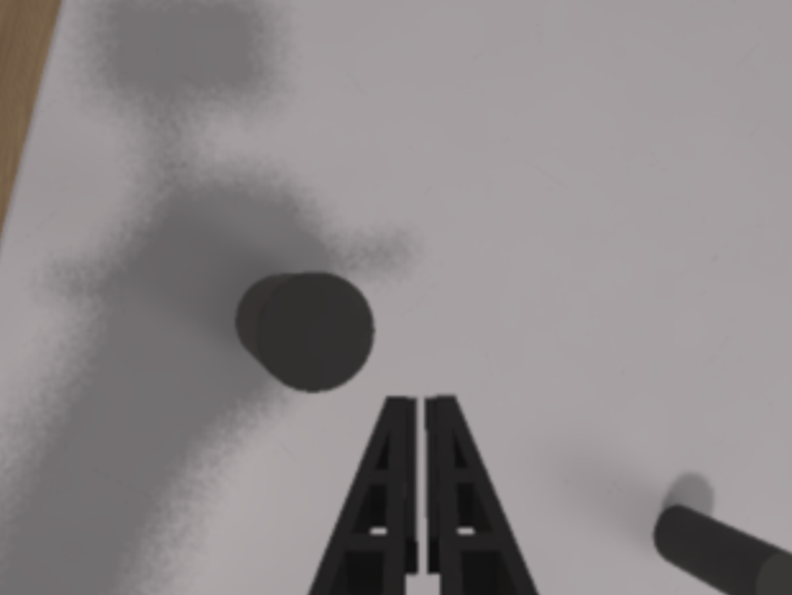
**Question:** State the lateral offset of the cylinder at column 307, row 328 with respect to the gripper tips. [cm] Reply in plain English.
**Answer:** It's 3 centimetres to the left.

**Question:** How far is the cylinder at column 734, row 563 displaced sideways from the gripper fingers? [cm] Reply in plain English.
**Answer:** About 13 centimetres to the right, I think.

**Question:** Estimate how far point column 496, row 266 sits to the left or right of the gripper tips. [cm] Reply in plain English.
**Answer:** Close to 4 centimetres to the right.

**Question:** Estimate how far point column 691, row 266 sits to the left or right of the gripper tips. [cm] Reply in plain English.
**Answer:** Maybe 13 centimetres to the right.

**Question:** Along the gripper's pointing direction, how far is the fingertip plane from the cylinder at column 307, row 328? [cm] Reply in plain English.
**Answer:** 10 centimetres forward.

